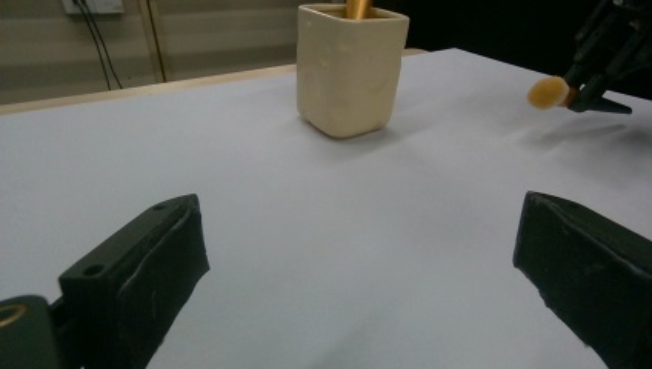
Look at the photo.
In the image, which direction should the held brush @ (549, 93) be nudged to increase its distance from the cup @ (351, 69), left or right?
Right.
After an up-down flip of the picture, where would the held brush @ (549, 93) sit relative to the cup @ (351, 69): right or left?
Right.
